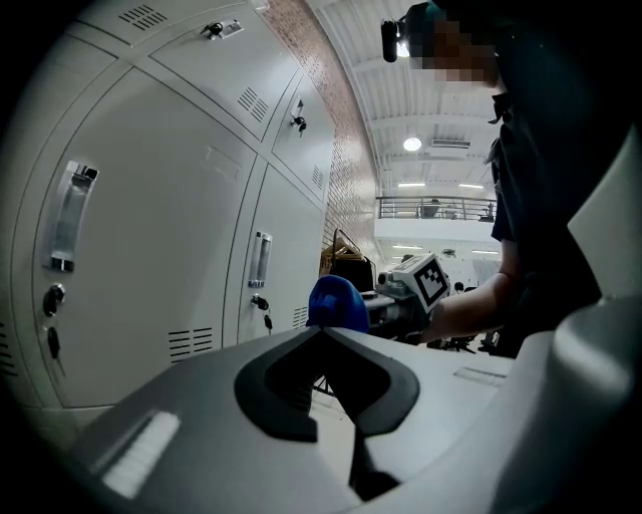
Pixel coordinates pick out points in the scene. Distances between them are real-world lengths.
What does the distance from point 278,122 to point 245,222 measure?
10.22 inches

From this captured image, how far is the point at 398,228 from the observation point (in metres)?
4.226

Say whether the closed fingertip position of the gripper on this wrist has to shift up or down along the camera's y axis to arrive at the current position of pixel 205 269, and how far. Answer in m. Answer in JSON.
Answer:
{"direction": "up", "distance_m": 0.033}

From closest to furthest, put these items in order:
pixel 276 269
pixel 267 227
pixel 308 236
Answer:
pixel 267 227
pixel 276 269
pixel 308 236

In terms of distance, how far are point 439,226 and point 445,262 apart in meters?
1.231

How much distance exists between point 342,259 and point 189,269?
1.257 meters

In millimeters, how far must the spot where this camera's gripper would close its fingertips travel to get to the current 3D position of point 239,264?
199

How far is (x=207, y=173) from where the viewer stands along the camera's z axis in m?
0.171

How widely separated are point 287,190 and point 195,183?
0.211m

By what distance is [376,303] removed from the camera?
0.619 feet

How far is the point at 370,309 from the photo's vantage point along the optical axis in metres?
0.185

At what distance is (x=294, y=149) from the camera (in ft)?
1.144

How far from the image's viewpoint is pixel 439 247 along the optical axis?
4.045m

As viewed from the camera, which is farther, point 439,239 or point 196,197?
point 439,239

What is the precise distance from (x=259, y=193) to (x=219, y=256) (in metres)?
0.140

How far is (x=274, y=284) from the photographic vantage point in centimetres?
32.1

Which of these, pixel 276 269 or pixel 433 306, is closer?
pixel 433 306

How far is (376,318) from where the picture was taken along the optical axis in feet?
0.620

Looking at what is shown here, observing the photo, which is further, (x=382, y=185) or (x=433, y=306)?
(x=382, y=185)

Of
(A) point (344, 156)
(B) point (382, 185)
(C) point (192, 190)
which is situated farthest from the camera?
(B) point (382, 185)

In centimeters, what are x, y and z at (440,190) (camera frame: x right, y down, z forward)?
(392.8, -214.5, 399.6)

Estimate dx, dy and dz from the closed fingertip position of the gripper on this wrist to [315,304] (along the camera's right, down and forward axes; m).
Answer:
(-0.015, 0.004, 0.061)

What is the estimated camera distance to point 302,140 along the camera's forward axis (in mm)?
376

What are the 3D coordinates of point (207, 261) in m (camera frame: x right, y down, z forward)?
(-0.163, 0.009, 0.187)

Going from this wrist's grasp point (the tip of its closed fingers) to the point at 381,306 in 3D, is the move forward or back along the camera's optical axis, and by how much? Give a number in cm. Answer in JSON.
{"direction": "forward", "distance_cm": 7.7}

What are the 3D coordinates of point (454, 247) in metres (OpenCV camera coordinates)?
(4.141, -0.245, 3.804)

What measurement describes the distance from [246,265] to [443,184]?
600.5 centimetres
